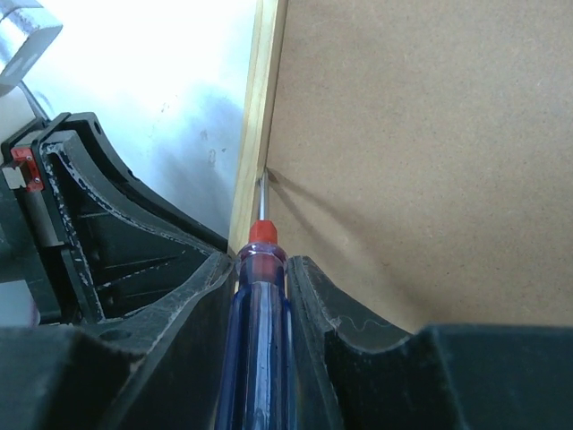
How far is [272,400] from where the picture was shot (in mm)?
99

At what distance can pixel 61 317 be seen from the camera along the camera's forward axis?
0.188 m

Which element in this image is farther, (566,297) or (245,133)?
(245,133)

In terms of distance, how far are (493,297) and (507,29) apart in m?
0.108

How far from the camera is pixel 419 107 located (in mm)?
177

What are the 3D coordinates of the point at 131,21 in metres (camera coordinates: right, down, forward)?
(-0.123, -0.153, 0.299)

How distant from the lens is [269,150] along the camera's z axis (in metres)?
0.231

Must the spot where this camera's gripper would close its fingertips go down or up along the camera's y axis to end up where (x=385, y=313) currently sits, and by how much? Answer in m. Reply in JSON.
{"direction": "down", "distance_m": 0.031}

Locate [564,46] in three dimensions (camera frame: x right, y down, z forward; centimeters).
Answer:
(10.2, -6.2, 14.6)

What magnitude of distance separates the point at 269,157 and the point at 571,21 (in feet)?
0.483

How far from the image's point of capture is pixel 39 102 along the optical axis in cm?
40.0

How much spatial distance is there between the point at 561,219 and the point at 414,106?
0.244ft

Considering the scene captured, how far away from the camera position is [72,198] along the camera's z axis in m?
0.171

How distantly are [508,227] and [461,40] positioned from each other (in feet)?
0.263

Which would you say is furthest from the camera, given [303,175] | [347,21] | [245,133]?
[245,133]

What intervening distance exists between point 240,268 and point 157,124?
0.636ft

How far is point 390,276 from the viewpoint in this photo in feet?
0.631

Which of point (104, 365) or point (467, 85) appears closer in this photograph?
point (104, 365)

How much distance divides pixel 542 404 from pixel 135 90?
327 millimetres

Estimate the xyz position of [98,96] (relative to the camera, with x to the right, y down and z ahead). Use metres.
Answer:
(-0.166, -0.105, 0.334)

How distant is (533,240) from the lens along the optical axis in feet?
0.514

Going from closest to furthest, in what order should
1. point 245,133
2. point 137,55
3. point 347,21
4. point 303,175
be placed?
point 347,21 → point 303,175 → point 245,133 → point 137,55

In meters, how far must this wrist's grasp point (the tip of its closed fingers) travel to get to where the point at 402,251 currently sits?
0.076

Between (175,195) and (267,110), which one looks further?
(175,195)

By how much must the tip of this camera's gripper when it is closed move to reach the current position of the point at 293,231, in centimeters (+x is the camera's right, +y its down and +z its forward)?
(1.4, -0.9, 7.6)

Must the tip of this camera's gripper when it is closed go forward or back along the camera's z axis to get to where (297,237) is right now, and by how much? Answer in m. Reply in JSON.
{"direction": "forward", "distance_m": 0.075}

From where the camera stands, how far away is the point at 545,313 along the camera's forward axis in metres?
0.157
